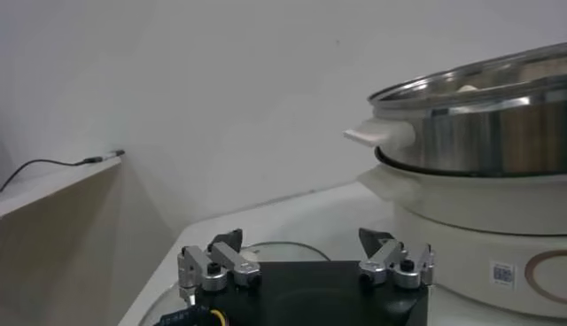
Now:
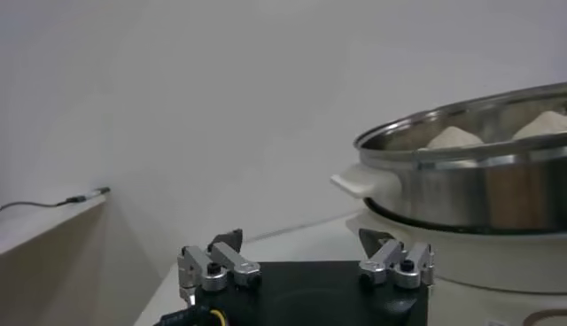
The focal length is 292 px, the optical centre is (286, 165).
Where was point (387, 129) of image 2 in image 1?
[403, 89]
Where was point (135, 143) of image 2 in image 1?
[148, 106]
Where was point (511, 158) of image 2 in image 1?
[526, 99]
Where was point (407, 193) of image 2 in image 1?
[420, 141]
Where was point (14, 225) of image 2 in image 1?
[37, 181]
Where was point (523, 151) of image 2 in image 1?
[538, 92]
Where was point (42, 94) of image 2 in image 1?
[56, 55]
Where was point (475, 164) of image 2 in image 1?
[489, 107]
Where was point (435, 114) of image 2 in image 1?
[451, 75]
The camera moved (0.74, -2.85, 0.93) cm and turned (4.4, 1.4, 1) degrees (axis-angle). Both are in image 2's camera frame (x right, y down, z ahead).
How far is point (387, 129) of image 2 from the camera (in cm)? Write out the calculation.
Same point in image 1: (403, 89)
Lens distortion: small
Corrected for the turn = (403, 89) rotated by (-4.4, -1.4, -1) degrees = (392, 111)
Shift in y = 111 - 129 = -18 px
Pixels from centre = 111 - 165 = -54 px
Depth = (focal length × move down - pixels from centre × move ahead) / shift = (292 × (-2.85) - (-54) × 0.93) / (-18) = (-832.2 - (-50.22)) / (-18) = -781.98 / (-18) = 43.4 cm
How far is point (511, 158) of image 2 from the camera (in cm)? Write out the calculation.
Same point in image 1: (526, 99)
Lens distortion: small
Corrected for the turn = (526, 99) rotated by (-4.4, -1.4, -1) degrees = (510, 119)
Shift in y = 119 - 158 = -39 px
Pixels from centre = 119 - 165 = -46 px
Depth = (focal length × move down - pixels from centre × move ahead) / shift = (292 × (-2.85) - (-46) × 0.93) / (-39) = (-832.2 - (-42.78)) / (-39) = -789.42 / (-39) = 20.2 cm
